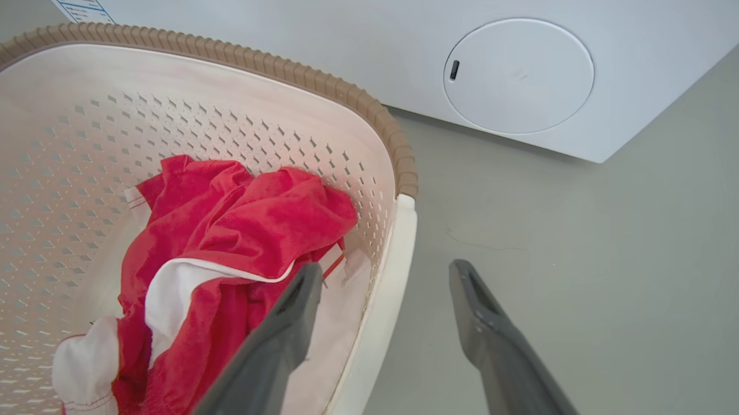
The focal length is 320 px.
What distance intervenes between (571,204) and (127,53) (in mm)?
373

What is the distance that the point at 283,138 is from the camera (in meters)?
0.26

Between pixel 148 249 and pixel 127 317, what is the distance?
2.93 inches

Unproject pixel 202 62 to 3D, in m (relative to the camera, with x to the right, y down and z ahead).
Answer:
(-0.111, -0.096, 0.225)

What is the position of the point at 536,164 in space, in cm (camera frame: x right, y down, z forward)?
(16.7, -4.4, 31.9)

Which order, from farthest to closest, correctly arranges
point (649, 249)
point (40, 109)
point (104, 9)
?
point (104, 9)
point (649, 249)
point (40, 109)

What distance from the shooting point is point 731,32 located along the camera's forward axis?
196 millimetres

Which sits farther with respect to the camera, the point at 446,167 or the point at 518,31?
the point at 446,167

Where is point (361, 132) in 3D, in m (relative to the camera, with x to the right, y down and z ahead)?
(-0.004, -0.048, 0.210)

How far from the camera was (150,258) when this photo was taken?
267 mm

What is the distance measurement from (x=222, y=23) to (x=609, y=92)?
36.9cm

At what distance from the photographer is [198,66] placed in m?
0.23

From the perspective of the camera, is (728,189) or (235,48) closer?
(235,48)

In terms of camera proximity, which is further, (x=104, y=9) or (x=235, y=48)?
(x=104, y=9)

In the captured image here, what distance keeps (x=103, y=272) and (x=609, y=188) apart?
45.8cm

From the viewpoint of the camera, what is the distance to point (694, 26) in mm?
203

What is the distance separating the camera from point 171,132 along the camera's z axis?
0.28 m

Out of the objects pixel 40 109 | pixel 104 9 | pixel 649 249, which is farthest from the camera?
pixel 104 9

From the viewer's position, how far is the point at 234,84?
0.23 m

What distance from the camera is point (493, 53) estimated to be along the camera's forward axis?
0.28 metres

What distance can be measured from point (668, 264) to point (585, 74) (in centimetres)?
18.2

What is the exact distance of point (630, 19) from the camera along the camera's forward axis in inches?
8.44

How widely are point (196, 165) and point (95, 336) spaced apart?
161 millimetres
